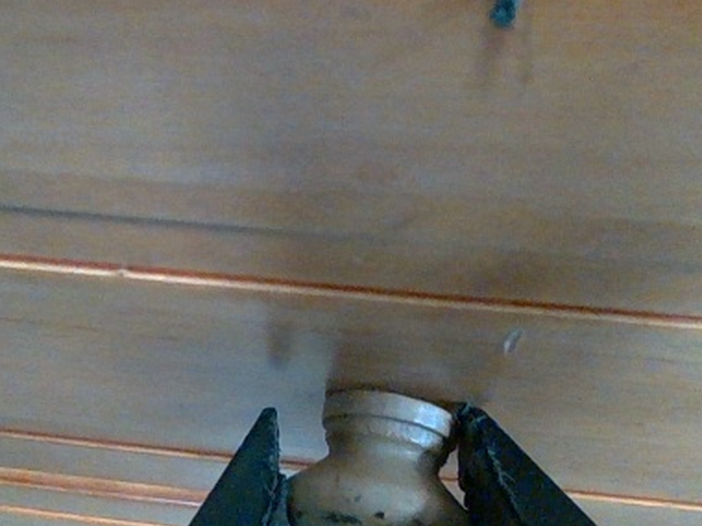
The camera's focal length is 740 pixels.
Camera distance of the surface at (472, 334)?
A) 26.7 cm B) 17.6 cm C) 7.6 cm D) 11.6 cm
C
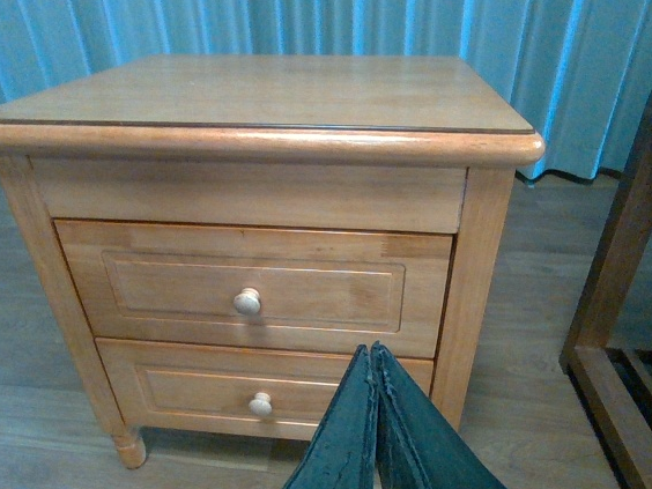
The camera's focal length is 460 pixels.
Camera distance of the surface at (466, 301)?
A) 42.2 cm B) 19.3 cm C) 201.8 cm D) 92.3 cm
A
